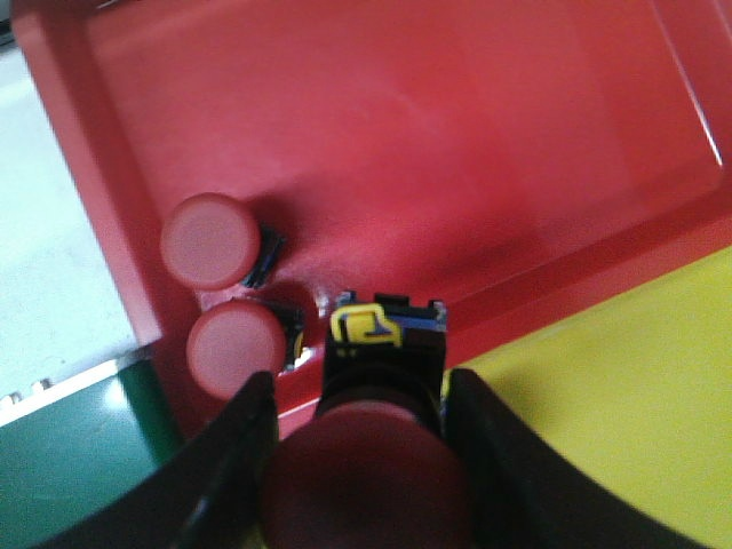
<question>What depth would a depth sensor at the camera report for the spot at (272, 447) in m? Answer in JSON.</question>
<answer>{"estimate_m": 0.100}</answer>
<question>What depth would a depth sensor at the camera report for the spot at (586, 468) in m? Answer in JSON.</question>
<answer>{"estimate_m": 0.297}</answer>
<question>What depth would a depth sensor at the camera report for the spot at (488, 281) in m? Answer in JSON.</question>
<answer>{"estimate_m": 0.298}</answer>
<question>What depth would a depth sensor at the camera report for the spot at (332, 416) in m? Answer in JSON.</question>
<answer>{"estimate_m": 0.095}</answer>
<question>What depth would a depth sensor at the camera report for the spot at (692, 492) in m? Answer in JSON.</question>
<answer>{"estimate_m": 0.297}</answer>
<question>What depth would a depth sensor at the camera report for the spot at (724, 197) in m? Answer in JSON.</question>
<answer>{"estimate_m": 0.290}</answer>
